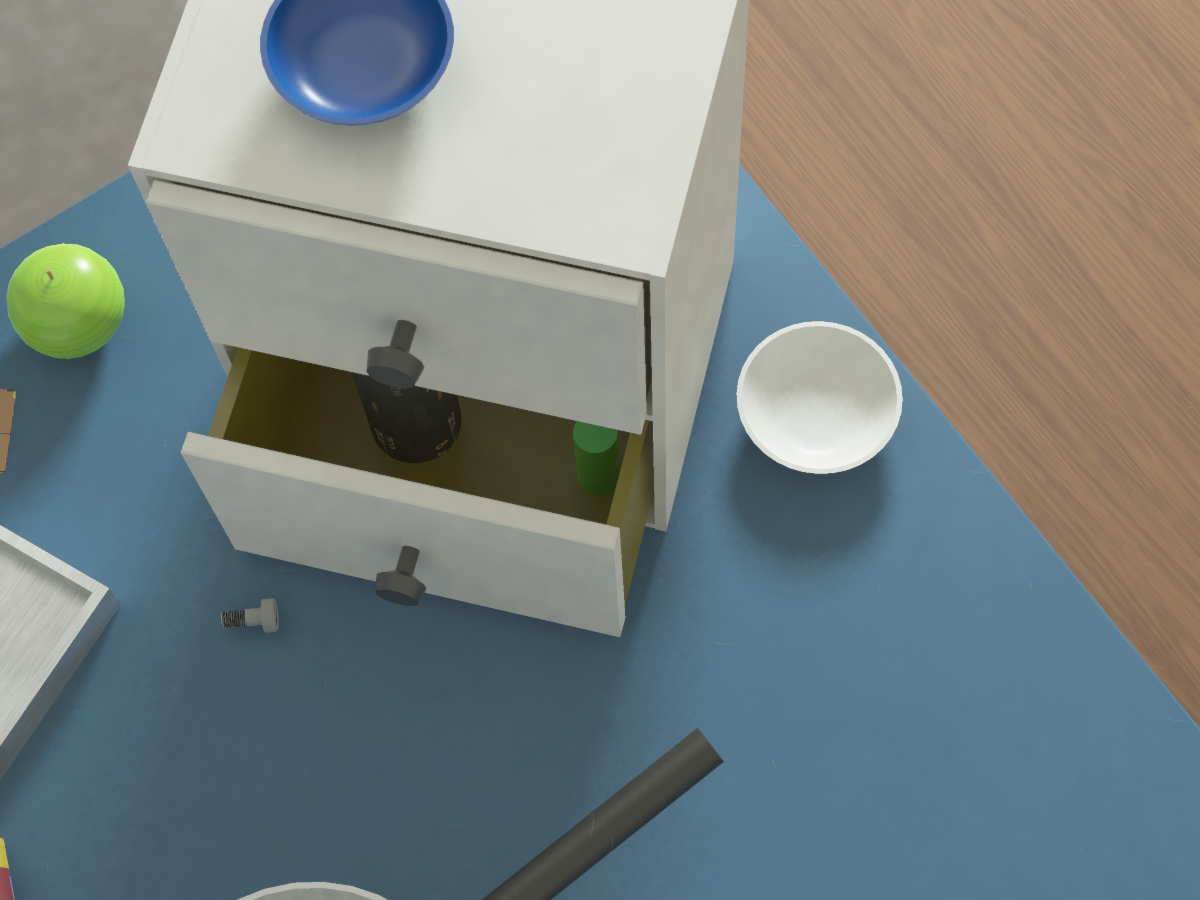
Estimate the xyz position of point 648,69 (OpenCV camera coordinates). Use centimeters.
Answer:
(2.2, -17.3, 100.4)

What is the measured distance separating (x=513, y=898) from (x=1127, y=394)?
1.177m

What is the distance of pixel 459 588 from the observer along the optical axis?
1232 mm

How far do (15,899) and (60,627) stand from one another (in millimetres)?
154

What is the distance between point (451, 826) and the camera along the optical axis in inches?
47.87

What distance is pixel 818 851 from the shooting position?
1.205 metres

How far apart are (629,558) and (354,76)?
13.36 inches

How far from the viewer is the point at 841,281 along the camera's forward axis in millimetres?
2156

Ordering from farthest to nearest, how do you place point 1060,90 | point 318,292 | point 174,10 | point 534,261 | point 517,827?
point 1060,90, point 174,10, point 517,827, point 318,292, point 534,261

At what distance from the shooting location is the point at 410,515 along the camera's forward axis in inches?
44.55

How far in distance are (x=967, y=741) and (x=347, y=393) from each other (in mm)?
410

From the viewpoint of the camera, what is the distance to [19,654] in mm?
1256

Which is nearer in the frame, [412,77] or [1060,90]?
[412,77]

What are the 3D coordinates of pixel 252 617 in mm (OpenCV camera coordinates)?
(-196, 95, 1249)

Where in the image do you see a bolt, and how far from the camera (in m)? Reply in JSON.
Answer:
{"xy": [254, 616], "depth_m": 1.249}

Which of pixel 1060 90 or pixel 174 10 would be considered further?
pixel 1060 90

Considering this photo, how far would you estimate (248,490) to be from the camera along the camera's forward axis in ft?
3.805

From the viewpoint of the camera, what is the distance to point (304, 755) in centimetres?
123.3
